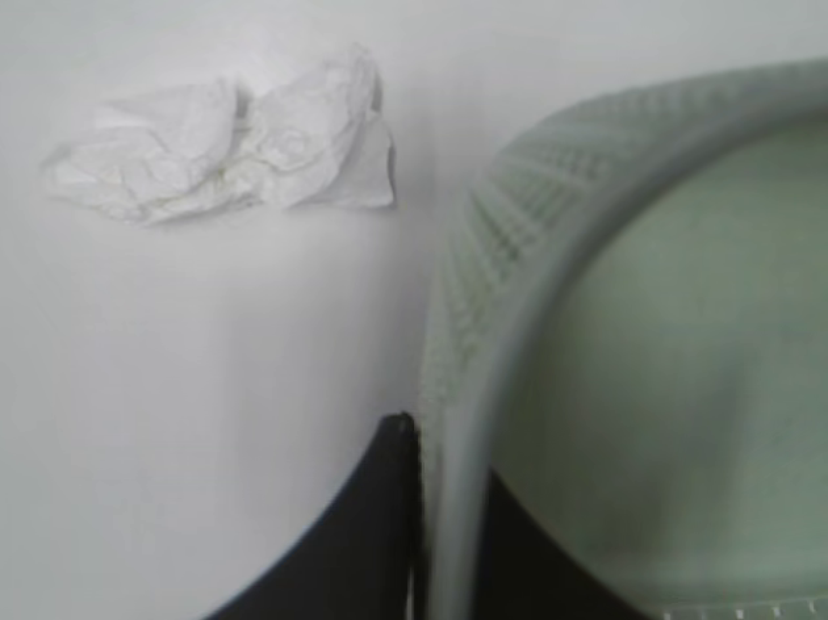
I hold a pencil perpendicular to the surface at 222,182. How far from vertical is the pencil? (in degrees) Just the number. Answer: 38
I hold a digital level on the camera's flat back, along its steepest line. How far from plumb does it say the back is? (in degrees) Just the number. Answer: 75
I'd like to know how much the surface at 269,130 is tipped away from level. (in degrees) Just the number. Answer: 29
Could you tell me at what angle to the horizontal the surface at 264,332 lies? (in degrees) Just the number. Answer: 0
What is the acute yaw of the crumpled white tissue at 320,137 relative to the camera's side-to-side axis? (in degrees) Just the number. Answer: 4
